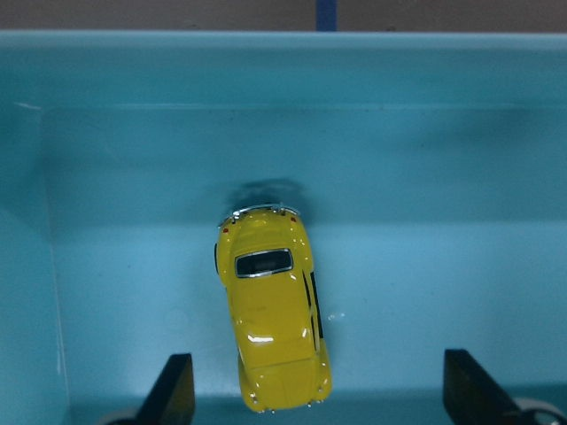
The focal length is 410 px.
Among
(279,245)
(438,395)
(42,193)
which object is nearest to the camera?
(279,245)

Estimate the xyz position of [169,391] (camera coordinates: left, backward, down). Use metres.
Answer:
(0.034, -0.118, 0.052)

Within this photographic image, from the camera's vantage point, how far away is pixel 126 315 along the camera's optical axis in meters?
0.22

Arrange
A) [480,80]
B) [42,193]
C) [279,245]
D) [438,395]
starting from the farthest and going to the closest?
[438,395]
[42,193]
[279,245]
[480,80]

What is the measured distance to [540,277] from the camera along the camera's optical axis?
0.731 ft

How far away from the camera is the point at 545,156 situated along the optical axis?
8.29 inches

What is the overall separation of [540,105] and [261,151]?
0.14m

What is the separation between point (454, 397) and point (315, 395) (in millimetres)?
89

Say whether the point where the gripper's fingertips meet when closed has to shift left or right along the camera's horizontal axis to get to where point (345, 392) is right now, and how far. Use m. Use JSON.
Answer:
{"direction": "right", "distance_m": 0.021}

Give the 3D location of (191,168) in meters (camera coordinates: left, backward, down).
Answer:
(0.049, -0.208, -0.021)

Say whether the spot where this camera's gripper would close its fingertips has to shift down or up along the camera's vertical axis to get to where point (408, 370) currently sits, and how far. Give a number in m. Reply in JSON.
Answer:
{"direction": "down", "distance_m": 0.030}

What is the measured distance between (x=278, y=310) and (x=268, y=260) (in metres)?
0.02

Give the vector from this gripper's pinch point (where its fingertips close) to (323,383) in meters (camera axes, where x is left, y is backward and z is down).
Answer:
(-0.007, -0.049, 0.029)

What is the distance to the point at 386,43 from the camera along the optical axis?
0.11 m

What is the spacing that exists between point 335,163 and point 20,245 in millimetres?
156

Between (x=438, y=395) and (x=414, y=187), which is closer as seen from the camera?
(x=414, y=187)

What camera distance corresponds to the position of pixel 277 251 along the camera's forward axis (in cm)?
18.4

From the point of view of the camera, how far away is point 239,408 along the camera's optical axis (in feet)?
0.76

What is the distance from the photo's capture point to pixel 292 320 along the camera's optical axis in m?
0.19

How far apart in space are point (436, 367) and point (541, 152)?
129 mm

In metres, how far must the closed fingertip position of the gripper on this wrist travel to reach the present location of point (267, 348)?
0.04

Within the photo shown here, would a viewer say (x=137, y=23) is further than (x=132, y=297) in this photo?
No

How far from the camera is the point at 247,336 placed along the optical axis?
7.43 inches

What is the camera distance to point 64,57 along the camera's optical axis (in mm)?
113

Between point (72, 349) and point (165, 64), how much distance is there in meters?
0.18

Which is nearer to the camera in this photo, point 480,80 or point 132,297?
point 480,80

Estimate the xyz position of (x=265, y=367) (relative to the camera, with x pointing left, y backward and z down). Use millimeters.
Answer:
(11, -195, 75)
